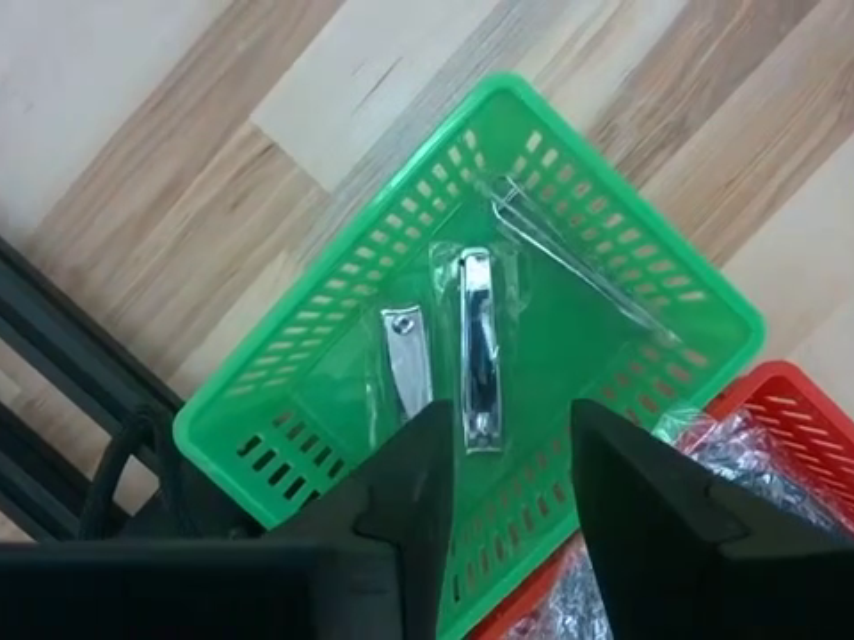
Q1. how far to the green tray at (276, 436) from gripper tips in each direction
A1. Looks like 3.2 in left, 2.1 in down and 3.4 in forward.

